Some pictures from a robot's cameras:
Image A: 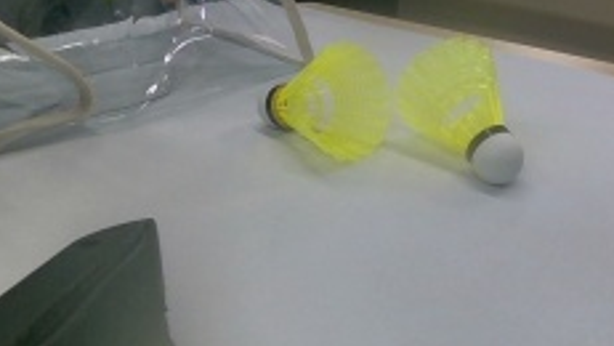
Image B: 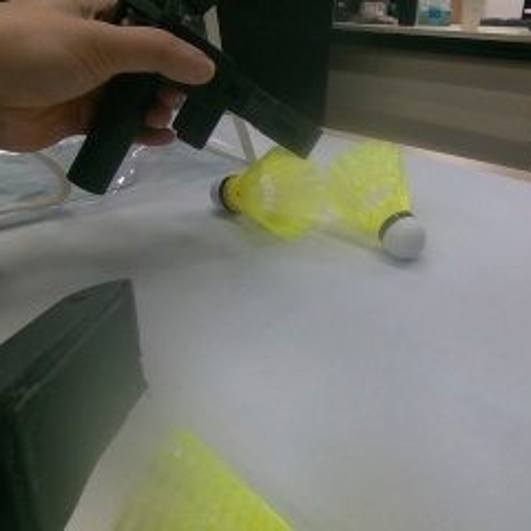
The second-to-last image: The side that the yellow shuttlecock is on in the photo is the right.
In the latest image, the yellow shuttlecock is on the right.
